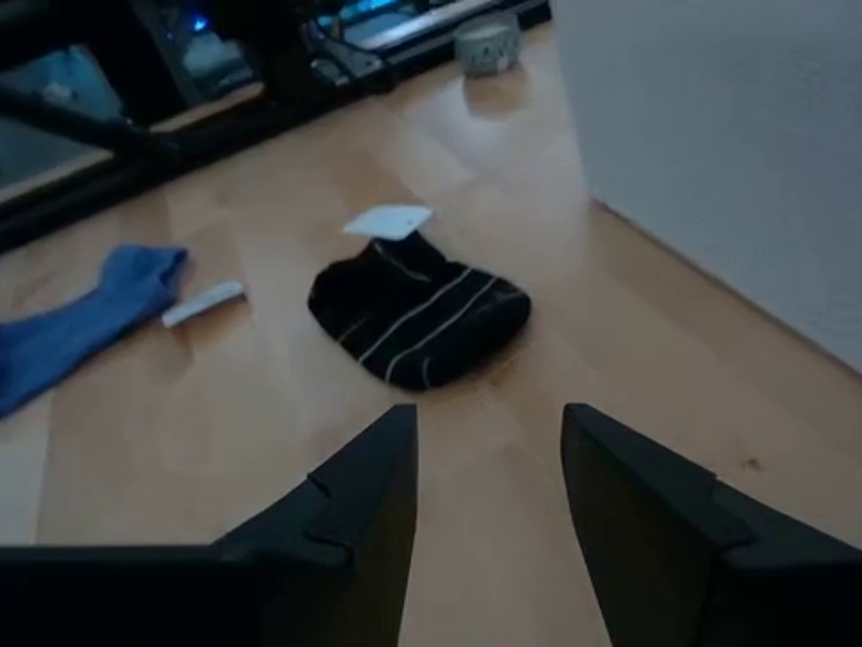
Which way, left or right, should the white tag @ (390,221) be dragged across the image to reach the sock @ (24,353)?
=> left
In the image, does the sock appear up or down from the white tag?
=> down
Would a 600 millimetres forward shift leave the gripper's fingertips beyond the white tag?
=> Yes.
